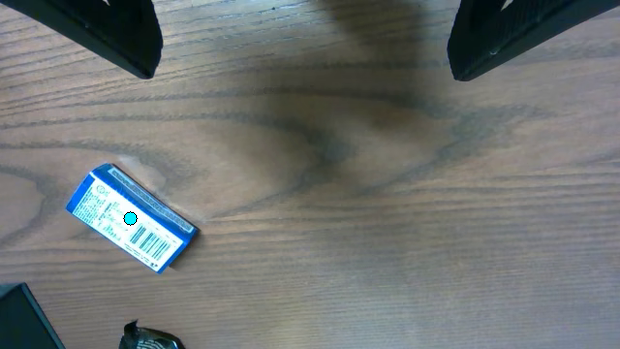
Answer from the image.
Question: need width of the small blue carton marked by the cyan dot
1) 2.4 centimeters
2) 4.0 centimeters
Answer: 2)

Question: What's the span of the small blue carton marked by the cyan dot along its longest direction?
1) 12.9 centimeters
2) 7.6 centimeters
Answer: 2)

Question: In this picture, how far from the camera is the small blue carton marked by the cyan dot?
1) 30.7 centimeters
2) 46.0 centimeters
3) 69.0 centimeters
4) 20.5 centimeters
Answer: 4)

